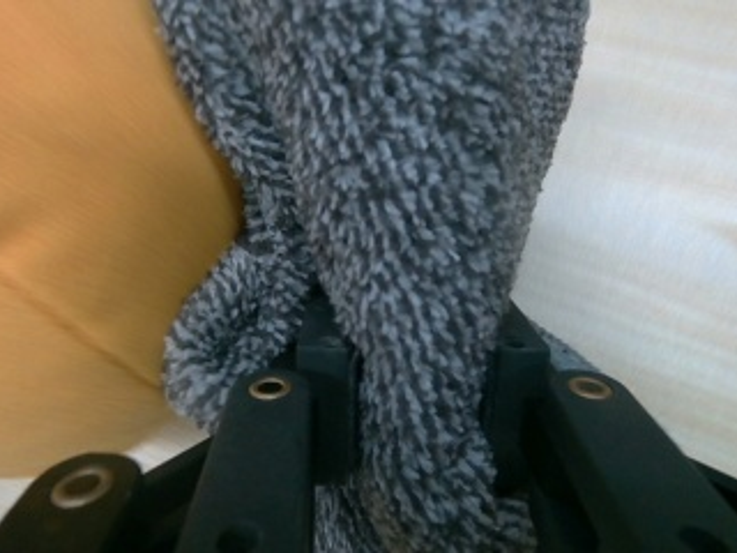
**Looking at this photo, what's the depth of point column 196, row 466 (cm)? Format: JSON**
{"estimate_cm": 6.8}

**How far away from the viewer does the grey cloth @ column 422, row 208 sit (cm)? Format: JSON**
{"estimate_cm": 7.0}

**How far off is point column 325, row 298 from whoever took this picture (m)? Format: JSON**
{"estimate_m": 0.089}

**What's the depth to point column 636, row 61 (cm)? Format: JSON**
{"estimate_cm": 15.0}

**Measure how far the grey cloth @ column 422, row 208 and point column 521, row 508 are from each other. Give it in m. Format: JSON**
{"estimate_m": 0.047}

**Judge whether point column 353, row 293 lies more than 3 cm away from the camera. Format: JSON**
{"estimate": true}

